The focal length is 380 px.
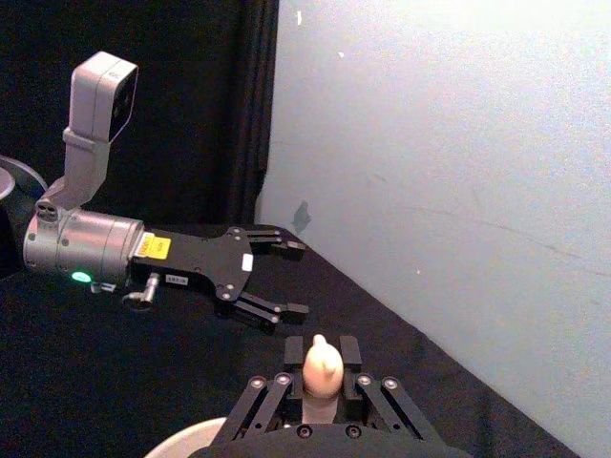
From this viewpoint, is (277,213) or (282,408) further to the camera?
(277,213)

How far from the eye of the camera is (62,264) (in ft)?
0.938

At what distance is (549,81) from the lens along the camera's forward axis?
14.78 inches

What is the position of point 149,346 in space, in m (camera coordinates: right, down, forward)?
(-0.169, 0.130, 0.411)

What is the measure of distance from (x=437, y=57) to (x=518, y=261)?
28.2 centimetres

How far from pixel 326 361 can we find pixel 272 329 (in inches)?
6.54

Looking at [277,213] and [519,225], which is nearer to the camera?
[519,225]

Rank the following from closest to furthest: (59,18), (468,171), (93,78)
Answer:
(93,78)
(468,171)
(59,18)

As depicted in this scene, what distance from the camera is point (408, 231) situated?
0.547m

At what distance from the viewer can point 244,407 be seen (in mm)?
118

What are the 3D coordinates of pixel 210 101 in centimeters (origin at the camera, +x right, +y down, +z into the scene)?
(-21.3, -29.3, 86.0)

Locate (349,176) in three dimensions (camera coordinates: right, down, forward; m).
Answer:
(0.082, -0.094, 0.663)

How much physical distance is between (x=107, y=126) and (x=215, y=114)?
0.692m

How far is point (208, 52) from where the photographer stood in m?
0.825

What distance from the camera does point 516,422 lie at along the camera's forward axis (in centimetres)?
37.8

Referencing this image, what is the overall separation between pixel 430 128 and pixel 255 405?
0.471 meters

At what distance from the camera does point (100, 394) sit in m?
0.338

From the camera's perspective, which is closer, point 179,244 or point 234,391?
point 179,244

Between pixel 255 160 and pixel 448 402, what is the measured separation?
2.280ft

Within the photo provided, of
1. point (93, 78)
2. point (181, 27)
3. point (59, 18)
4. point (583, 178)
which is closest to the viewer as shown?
point (93, 78)

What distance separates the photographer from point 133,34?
2.422 ft

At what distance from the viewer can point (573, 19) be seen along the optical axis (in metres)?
0.356

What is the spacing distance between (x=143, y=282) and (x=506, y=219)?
380 millimetres
